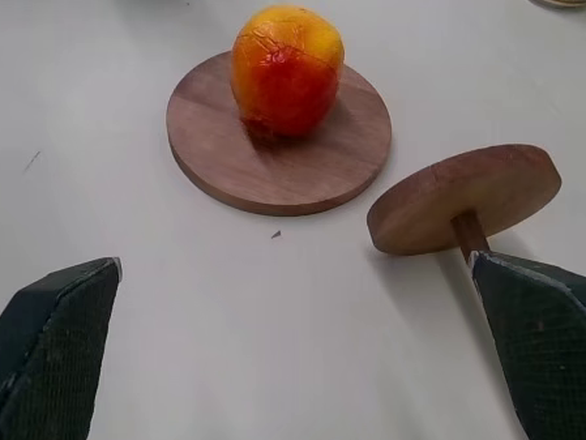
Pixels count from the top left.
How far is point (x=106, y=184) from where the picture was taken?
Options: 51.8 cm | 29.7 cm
29.7 cm
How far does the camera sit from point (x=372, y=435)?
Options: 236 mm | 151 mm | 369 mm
236 mm
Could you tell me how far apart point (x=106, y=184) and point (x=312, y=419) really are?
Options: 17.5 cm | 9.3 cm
17.5 cm
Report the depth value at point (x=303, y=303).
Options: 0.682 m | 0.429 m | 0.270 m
0.270 m
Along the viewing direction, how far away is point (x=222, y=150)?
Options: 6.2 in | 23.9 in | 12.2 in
12.2 in
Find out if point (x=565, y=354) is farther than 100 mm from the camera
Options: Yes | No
No
